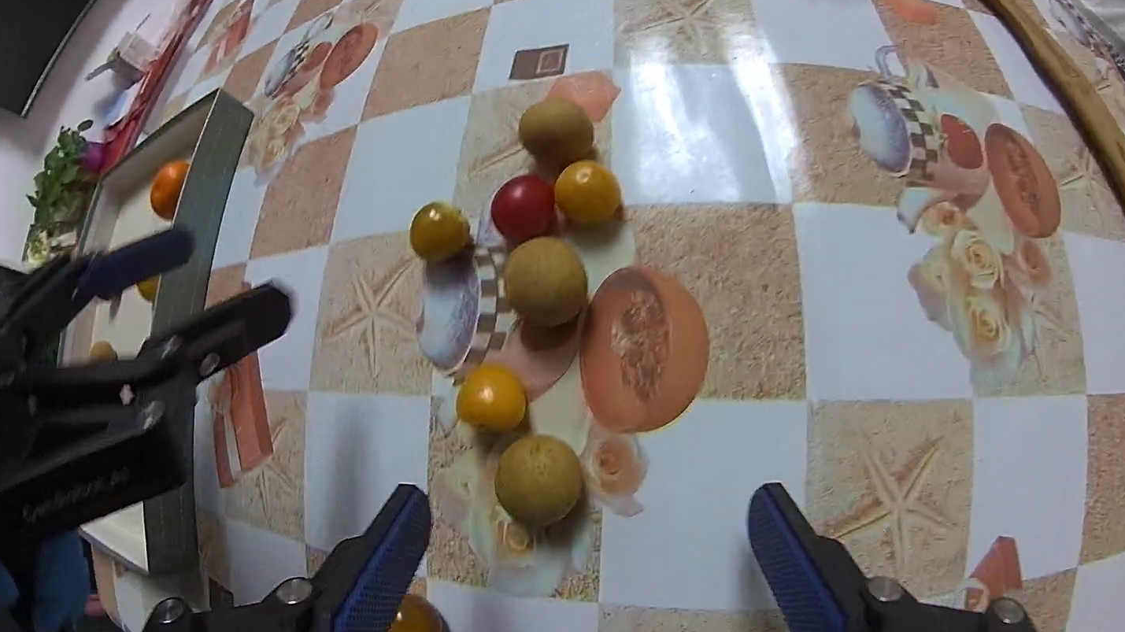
Input: Hey, how wide's the yellow tomato at (492, 397) in centimeters?
Output: Approximately 2.1 cm.
Input: Please determine how far apart the yellow tomato at (492, 397) and the red tomato at (523, 208) are. Give it in centimeters.
Output: About 6.1 cm apart.
Input: Looking at this photo, what's the depth of the yellow tomato at (492, 397) in centimeters?
Output: Somewhere near 14.5 cm.
